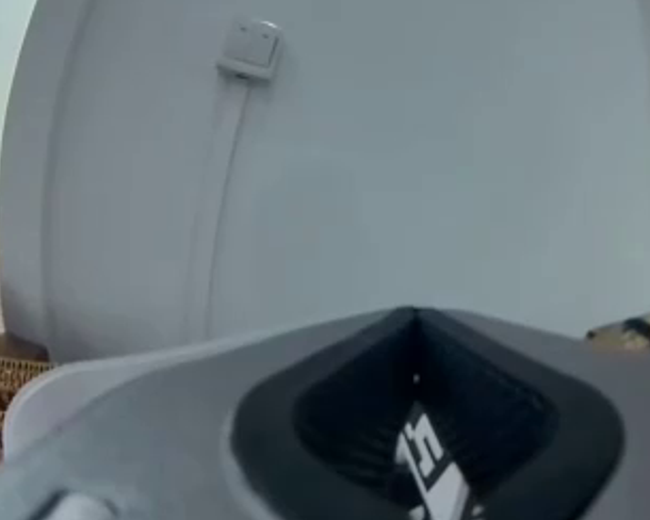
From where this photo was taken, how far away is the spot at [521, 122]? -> 22.2 inches
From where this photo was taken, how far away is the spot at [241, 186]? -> 20.2 inches
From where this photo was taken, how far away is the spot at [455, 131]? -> 21.4 inches
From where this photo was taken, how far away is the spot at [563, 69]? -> 21.1 inches
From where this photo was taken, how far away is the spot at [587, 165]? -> 25.5 inches
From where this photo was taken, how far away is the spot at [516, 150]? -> 23.1 inches
